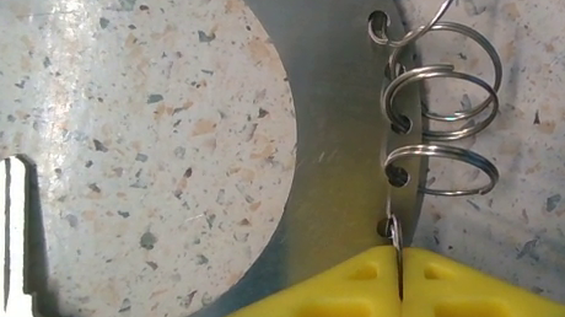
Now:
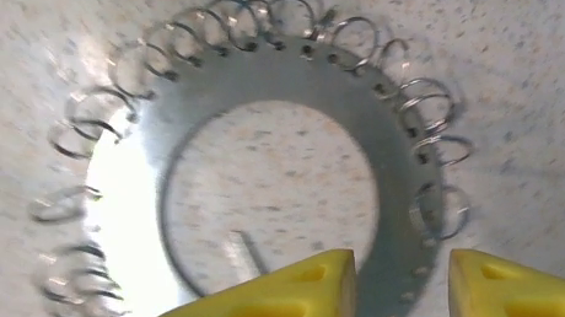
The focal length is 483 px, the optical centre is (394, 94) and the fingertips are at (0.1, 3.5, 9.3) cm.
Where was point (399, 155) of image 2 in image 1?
[362, 154]
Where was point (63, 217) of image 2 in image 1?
out of view
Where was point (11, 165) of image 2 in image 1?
out of view
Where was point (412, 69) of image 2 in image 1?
[449, 14]
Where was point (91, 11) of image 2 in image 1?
out of view
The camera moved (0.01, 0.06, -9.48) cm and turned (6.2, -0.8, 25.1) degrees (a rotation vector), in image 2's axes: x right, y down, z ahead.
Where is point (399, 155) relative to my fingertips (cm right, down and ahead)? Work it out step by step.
In image 1: (362, 154)
Lens distortion: small
With the camera's turn undone = (362, 154) rotated by (-6.2, 0.8, -25.1) degrees = (408, 213)
Shift in y = 213 - 155 = 58 px
Pixels from centre = 213 - 94 = 119 px
Depth = (focal length * move down - pixels from centre * move ahead) / shift = (483 * 0.06 - 119 * (-9.48)) / 58 = (28.98 - (-1128.12)) / 58 = 1157.1 / 58 = 19.9 cm
Right of the camera = (x - centre x) * depth / focal length = (399 - 394) * 19.9 / 483 = 0.2 cm
Down from the camera = (y - centre y) * depth / focal length = (155 - 94) * 19.9 / 483 = 2.5 cm
From the fingertips = (right, down, depth) - fingertips = (0.2, 2.5, 19.9) - (0.1, 3.5, 9.3) = (0.1, -1.0, 10.6) cm
Between the fingers? no
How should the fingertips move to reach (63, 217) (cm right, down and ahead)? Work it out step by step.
In image 1: out of view, so can't triangulate
Estimated depth ~ 18.8 cm
Right of the camera ~ -13.1 cm
Down from the camera ~ 4.8 cm
From the fingertips = (right, down, depth) - fingertips = (-13.1, 4.8, 18.8) - (0.1, 3.5, 9.3) = (-13.2, 1.3, 9.5) cm
Between the fingers? no
